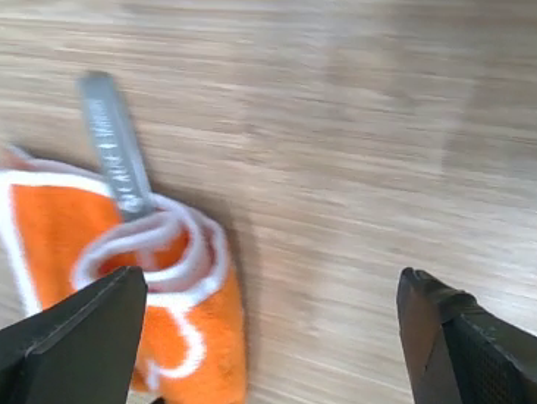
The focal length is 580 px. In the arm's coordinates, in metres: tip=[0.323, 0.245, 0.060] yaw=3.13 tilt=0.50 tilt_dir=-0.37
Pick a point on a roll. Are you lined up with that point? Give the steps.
Roll: at (201, 347)
Spot straight below the gripper: (343, 170)
Error right in the image ~ -0.036 m
Error up in the image ~ -0.071 m
Image right, in the arm's axes = (cos(yaw), sin(yaw)) = (cos(3.13), sin(3.13)) = (-1.000, 0.012)
Image up, in the arm's axes = (-sin(yaw), cos(yaw)) = (-0.012, -1.000)
Move = error right * image right + error up * image up = -0.036 * (-1.000, 0.012) + (-0.071) * (-0.012, -1.000) = (0.037, 0.071) m
Target = tip + move = (0.323, 0.245) + (0.037, 0.071) = (0.360, 0.316) m
Distance to move = sqrt(0.037**2 + 0.071**2) = 0.080 m
Lined up (within 0.02 m)? 0.080 >= 0.02, so no
